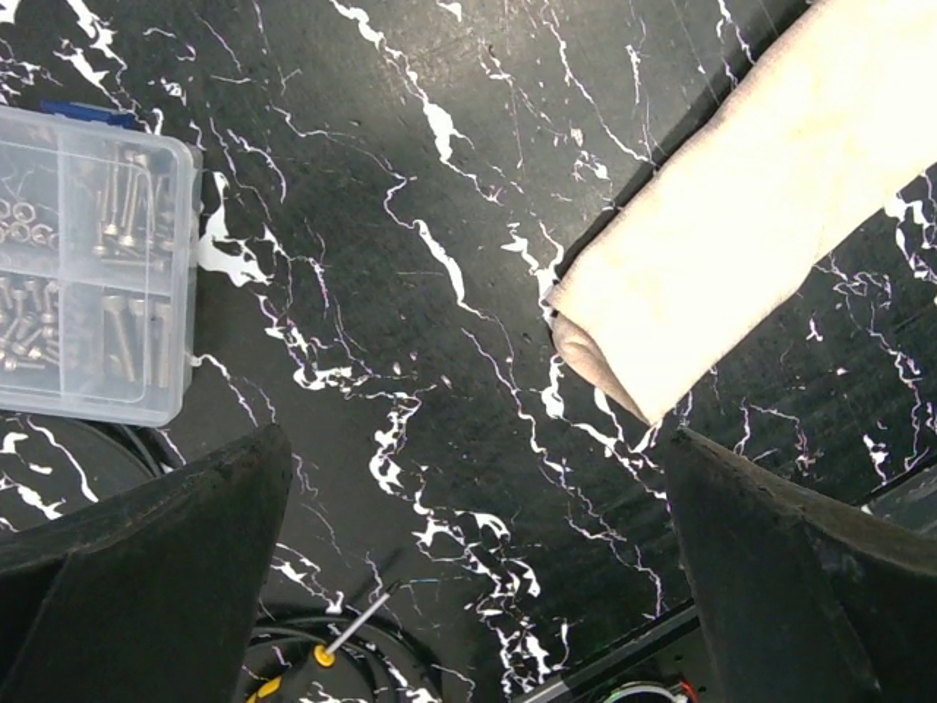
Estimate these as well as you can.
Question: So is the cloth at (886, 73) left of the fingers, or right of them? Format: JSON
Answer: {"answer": "right"}

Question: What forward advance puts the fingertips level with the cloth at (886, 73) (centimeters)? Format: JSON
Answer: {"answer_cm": 20.8}

